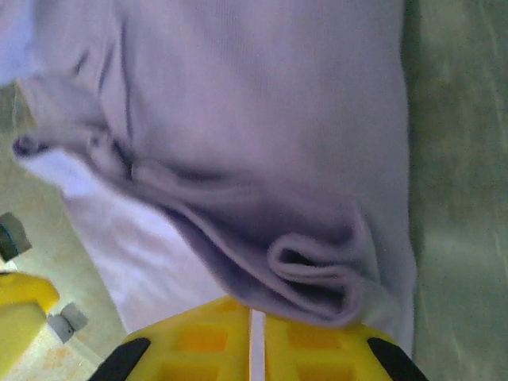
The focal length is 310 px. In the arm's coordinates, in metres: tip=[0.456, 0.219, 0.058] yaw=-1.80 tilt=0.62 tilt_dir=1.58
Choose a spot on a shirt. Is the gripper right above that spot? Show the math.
Shirt: at (317, 271)
Going straight down, the gripper lands at: (311, 239)
Gap right in the picture ≈ 0.015 m
Gap up in the picture ≈ 0.019 m (as if seen from straight overhead; perspective puts the point's pixel below the landing spot)
Picture right, in the arm's axes = (cos(yaw), sin(yaw)) = (cos(-1.80), sin(-1.80)) = (-0.227, -0.974)
Picture up, in the arm's axes = (-sin(yaw), cos(yaw)) = (0.974, -0.227)
Move = gap right × picture right + gap up × picture up = 0.015 × (-0.227, -0.974) + 0.019 × (0.974, -0.227) = (0.015, -0.019) m
Goal = tip + move = (0.456, 0.219) + (0.015, -0.019) = (0.471, 0.200) m
Length of the move = √(0.015² + (-0.019)²) = 0.024 m
Lined up (within 0.02 m)? 0.024 ≥ 0.02, so no
